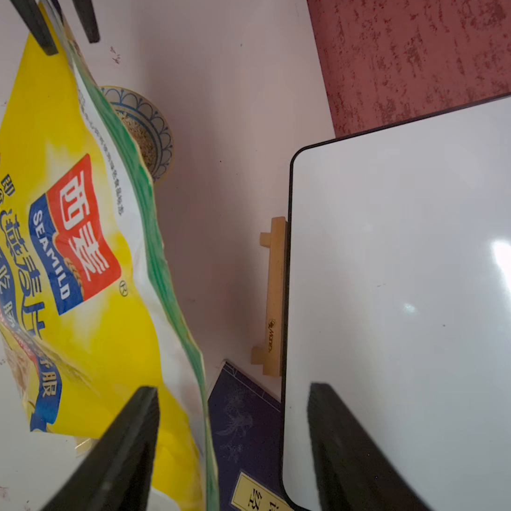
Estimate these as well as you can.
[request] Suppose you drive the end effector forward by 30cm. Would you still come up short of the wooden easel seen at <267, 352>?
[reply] No
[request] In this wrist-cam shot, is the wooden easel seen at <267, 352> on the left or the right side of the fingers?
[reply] Right
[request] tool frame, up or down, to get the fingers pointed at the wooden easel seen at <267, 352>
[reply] Down
